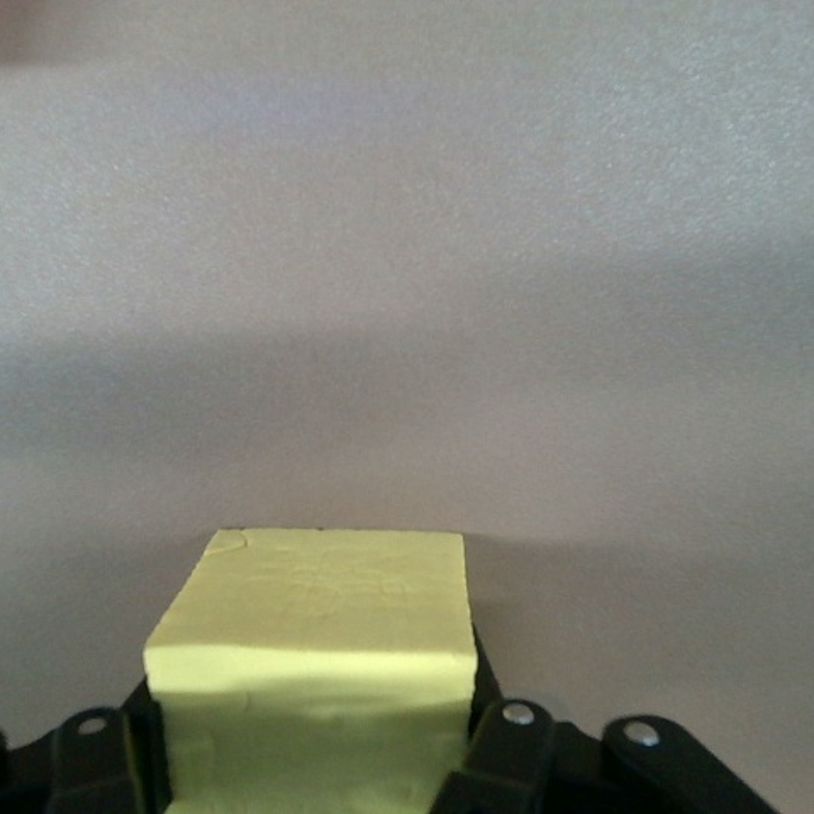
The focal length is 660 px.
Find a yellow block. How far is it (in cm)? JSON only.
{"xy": [312, 657], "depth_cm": 11.1}
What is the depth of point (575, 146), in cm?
14.7
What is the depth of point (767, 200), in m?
0.146
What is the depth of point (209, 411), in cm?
16.7
